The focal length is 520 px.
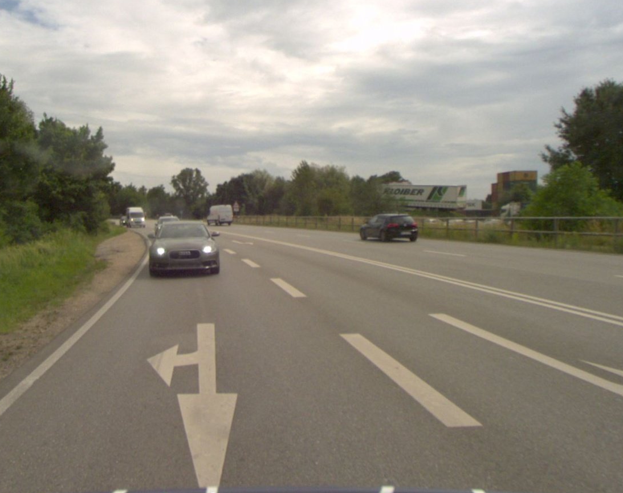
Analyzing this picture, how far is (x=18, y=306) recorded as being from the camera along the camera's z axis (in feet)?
30.7

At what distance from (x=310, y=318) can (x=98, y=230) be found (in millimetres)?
38929

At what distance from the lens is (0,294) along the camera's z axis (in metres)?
10.7

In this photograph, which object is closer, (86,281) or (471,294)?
(471,294)

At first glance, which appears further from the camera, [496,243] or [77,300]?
[496,243]

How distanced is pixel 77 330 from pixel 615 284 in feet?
35.4

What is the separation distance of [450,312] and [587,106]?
49.6 metres

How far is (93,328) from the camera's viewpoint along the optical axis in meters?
7.55

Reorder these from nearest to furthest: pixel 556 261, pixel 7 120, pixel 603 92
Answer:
1. pixel 556 261
2. pixel 7 120
3. pixel 603 92

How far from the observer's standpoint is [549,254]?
64.8 ft

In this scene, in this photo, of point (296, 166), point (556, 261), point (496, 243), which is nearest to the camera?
point (556, 261)

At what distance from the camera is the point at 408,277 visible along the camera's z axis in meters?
13.5

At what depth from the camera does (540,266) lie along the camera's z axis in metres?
15.7

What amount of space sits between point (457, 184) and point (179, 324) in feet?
242

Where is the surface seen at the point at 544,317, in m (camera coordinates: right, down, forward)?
(3.32, 1.04, 8.62)

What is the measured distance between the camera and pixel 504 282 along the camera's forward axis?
12676 mm

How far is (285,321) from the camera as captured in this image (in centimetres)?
813

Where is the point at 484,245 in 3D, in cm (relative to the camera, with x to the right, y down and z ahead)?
(722, -11, 2469)

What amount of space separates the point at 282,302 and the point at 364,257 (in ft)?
33.1

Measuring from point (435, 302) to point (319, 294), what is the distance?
223 centimetres

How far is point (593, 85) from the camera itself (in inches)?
2048

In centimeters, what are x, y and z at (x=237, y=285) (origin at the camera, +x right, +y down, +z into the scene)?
(-187, 91, 1228)

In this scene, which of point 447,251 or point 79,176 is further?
point 79,176
